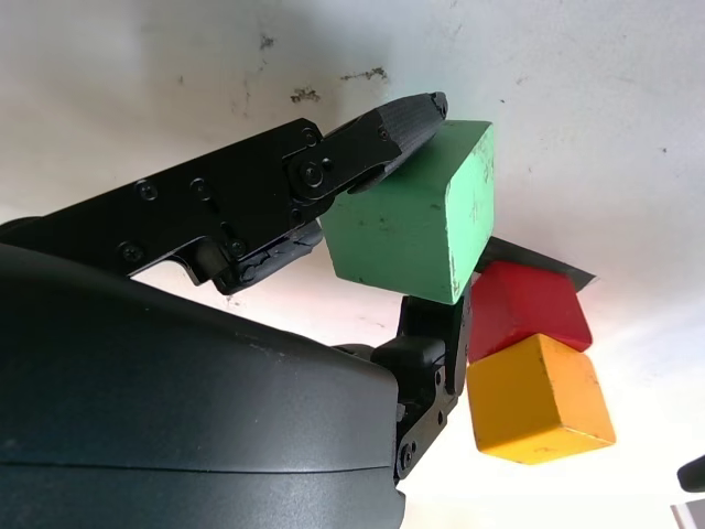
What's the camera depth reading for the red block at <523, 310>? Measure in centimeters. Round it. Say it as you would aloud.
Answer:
twenty-two centimetres
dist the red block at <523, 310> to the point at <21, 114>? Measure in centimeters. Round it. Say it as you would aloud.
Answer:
twenty-four centimetres
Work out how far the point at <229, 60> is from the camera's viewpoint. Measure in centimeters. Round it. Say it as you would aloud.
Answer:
sixteen centimetres
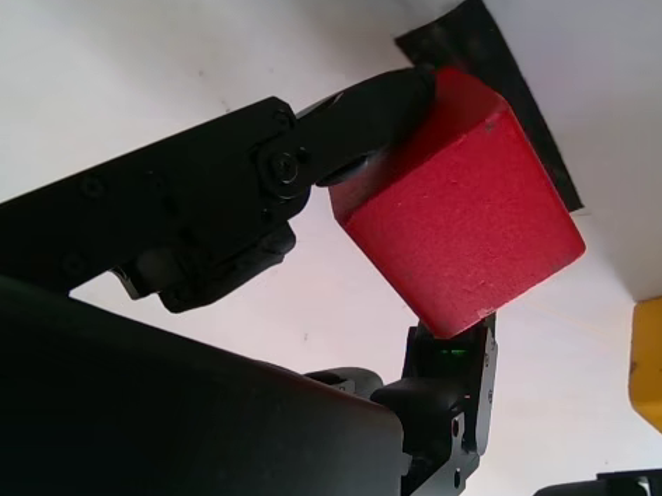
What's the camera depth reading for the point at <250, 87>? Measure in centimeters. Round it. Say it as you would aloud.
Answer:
twenty-one centimetres
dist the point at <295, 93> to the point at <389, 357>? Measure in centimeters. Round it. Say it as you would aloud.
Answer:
eighteen centimetres
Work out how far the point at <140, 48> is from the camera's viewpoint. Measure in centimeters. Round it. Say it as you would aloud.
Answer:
twenty-one centimetres
